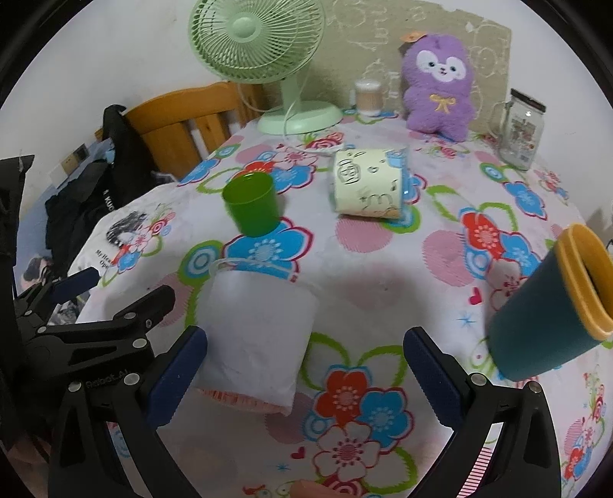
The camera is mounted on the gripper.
<question>depth of the spot at pixel x=381, y=301
(Unit: cm) Round it. Answer in a sentence.</question>
<answer>The spot at pixel x=381, y=301 has a depth from the camera of 17 cm.</answer>
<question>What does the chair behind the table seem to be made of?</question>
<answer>Wood</answer>
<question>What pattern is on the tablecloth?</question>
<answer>Colourful flowers and dots</answer>
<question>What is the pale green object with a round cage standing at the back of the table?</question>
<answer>It is an electric fan.</answer>
